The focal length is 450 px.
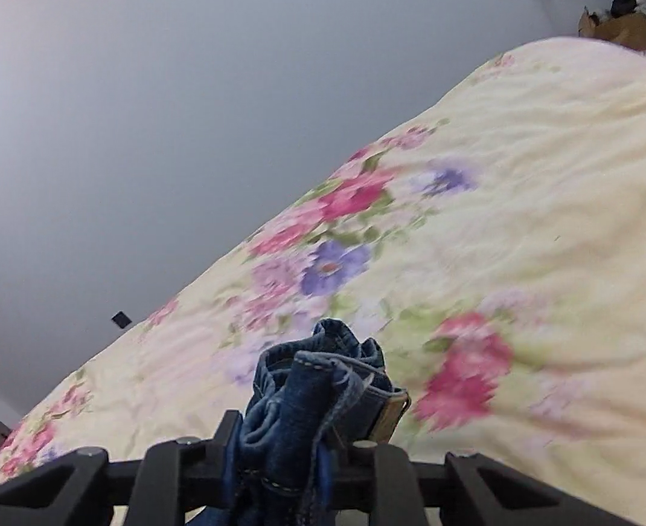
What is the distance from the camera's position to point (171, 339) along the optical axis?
0.742 m

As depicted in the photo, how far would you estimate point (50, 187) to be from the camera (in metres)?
1.805

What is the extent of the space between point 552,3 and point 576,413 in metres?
2.092

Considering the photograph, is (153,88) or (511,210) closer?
(511,210)

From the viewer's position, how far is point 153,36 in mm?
1570

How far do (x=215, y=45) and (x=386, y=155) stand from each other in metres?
1.239

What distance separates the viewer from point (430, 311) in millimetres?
400

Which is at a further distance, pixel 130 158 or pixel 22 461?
pixel 130 158

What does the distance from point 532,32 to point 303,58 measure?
1.034m

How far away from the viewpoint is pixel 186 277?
2.084 m

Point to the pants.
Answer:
(319, 384)

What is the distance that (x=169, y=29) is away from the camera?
156.6 centimetres

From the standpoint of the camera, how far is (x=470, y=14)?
163.4 cm

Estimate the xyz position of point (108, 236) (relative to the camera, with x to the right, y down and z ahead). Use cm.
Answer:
(-99.3, -14.4, 194.6)

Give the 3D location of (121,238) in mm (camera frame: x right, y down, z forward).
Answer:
(-931, -130, 1959)

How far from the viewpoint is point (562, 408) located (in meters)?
0.267

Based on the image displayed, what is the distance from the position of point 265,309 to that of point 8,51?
187.9 cm

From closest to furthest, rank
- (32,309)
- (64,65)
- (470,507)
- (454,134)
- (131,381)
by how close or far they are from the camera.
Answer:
(470,507) → (454,134) → (131,381) → (64,65) → (32,309)
